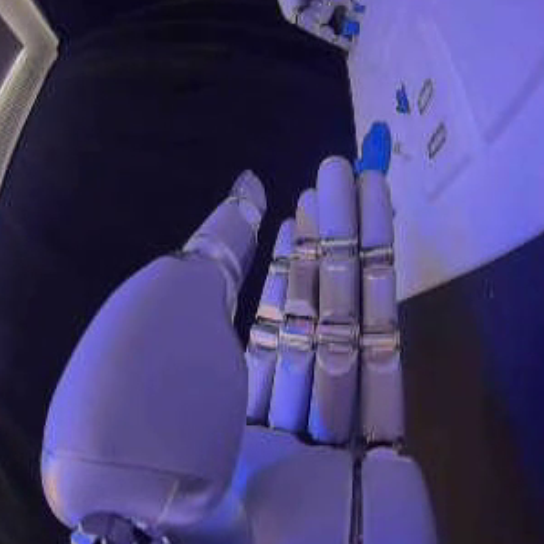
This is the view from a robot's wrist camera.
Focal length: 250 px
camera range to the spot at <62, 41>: 99cm
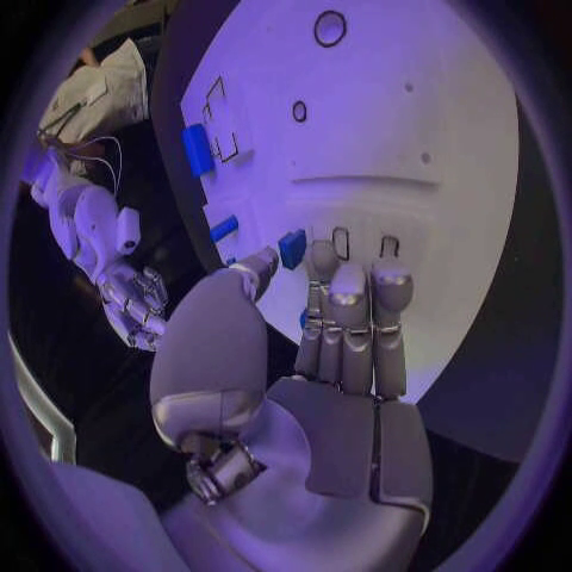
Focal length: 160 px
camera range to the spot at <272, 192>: 15cm
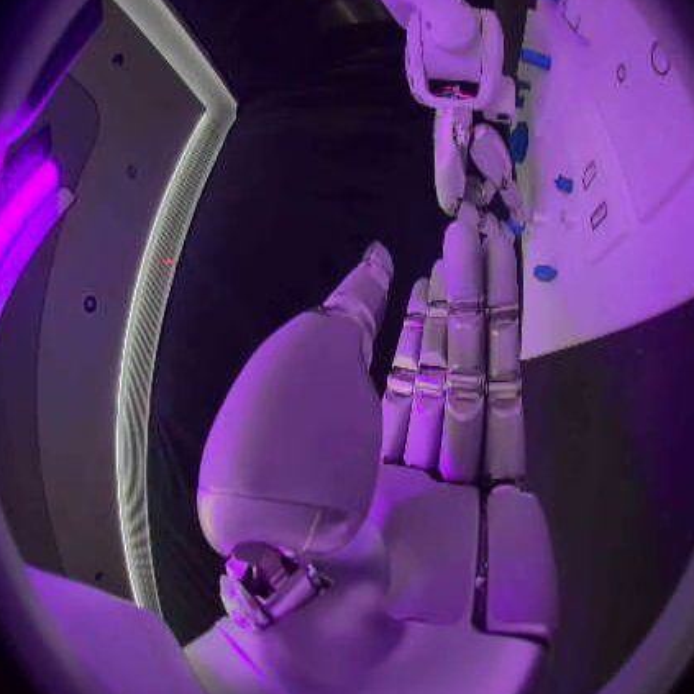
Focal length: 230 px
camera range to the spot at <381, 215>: 72cm
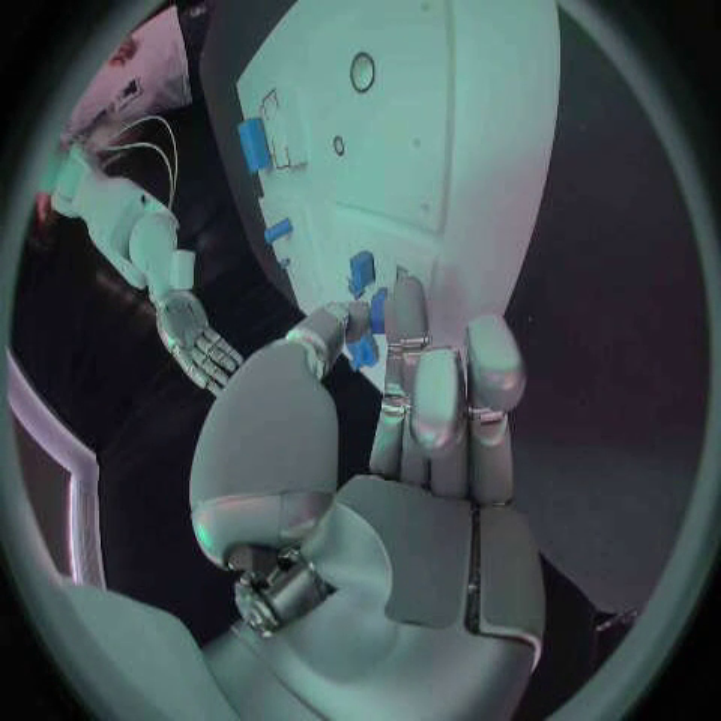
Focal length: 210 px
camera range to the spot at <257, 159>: 19cm
